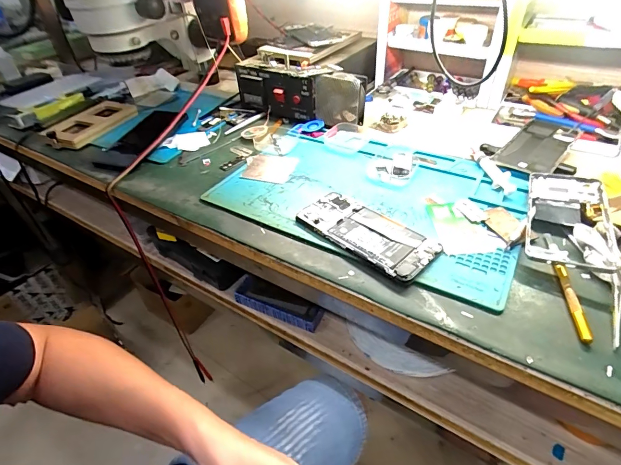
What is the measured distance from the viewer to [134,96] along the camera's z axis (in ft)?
2.538

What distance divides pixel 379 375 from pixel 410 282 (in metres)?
0.158

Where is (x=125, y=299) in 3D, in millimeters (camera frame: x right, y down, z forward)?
(-655, 238, 1287)

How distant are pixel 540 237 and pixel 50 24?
3.844ft

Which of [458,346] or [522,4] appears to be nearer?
[458,346]

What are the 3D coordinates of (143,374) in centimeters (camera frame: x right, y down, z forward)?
(-17.0, 14.5, 37.0)

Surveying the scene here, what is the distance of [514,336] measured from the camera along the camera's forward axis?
1.025 ft

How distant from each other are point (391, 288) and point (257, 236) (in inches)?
6.58

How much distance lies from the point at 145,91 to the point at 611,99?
84.6 centimetres

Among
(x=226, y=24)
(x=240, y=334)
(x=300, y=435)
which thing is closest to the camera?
(x=300, y=435)

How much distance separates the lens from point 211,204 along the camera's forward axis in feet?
1.549

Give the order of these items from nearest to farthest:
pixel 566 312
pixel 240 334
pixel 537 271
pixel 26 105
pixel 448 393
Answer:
pixel 566 312 → pixel 537 271 → pixel 448 393 → pixel 26 105 → pixel 240 334

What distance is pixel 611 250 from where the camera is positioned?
35.3cm

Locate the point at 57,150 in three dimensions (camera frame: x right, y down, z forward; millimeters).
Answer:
(-418, -135, 599)

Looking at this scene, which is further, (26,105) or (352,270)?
(26,105)

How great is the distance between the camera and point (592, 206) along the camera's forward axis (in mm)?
404

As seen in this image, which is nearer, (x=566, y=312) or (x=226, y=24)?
(x=566, y=312)

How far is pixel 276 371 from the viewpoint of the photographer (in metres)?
1.063

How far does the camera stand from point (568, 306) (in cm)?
32.8

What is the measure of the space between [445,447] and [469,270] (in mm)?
798

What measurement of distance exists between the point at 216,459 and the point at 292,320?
0.208 metres

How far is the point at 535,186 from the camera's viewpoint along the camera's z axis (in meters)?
0.445

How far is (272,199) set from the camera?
0.478 meters
